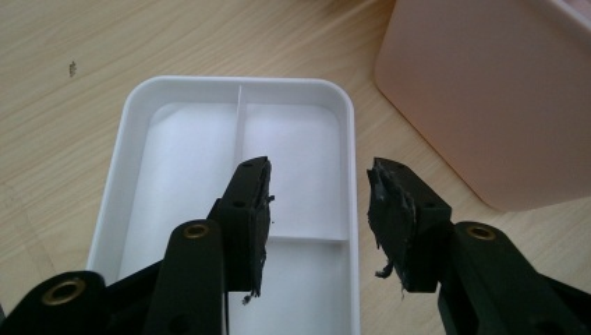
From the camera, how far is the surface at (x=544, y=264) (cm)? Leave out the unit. 20
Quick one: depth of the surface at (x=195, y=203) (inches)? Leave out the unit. 8
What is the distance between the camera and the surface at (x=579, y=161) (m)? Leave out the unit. 0.13
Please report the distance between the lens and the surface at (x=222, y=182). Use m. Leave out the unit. 0.22
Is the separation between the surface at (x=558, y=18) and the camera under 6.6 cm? no
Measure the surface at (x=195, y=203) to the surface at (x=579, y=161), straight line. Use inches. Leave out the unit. 8
